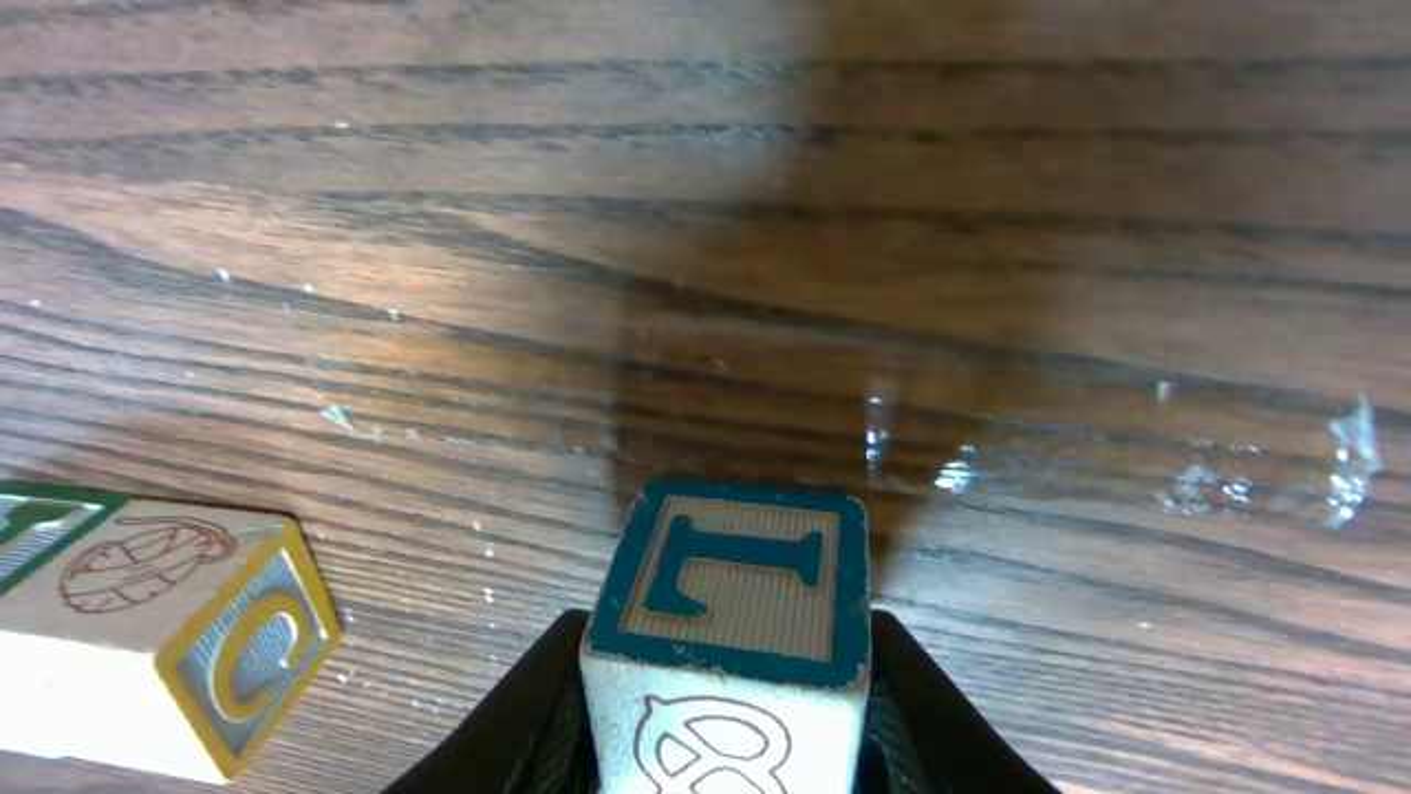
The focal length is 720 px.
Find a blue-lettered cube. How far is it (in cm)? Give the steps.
Position in the image: (728, 640)
Edge pixels: (585, 637), (869, 637)
Size in the image = 869 - 585 = 284 px
Physical size ~ 3.0 cm
Depth = focal length * physical size / size in the image = 720 * 3.0 / 284 = 7.6 cm
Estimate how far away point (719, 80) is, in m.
0.071
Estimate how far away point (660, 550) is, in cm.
8.6
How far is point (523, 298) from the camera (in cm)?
8.8
